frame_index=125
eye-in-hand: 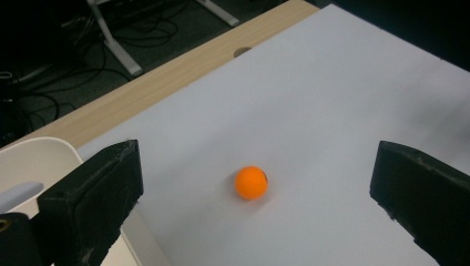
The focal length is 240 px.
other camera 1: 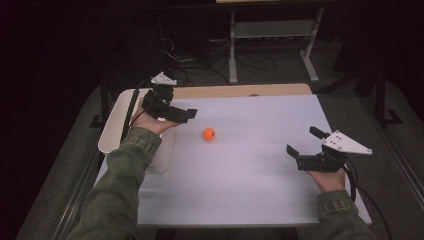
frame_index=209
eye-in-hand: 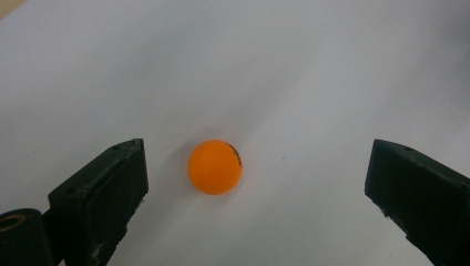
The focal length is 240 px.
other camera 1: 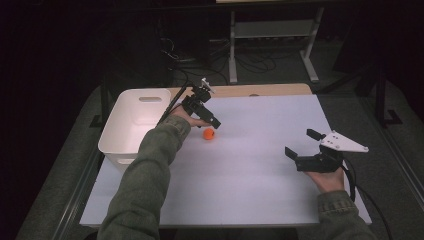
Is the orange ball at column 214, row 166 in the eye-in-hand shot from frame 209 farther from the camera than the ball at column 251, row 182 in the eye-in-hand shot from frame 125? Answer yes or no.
No.

